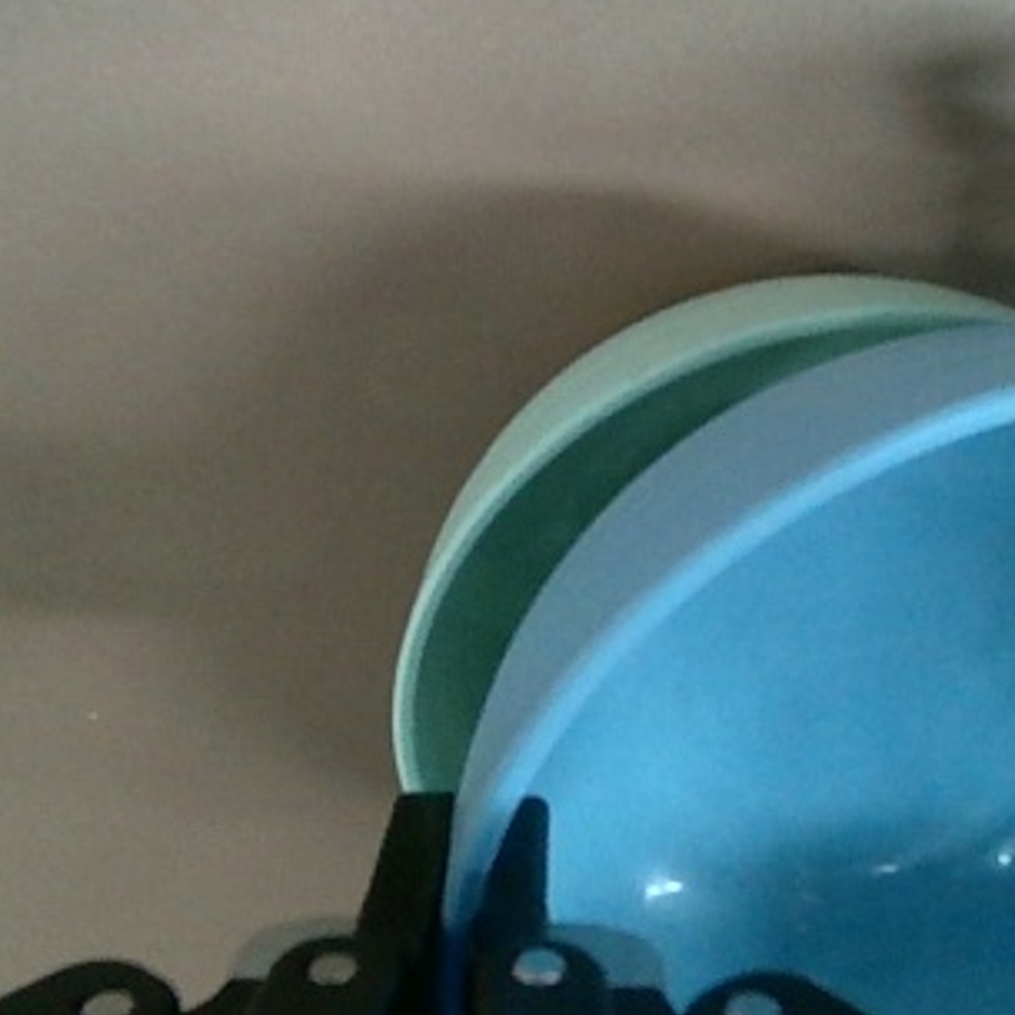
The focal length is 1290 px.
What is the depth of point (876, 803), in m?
0.19
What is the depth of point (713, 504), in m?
0.12
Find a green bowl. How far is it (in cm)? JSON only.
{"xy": [677, 367], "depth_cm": 17.2}
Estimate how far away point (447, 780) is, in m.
0.19
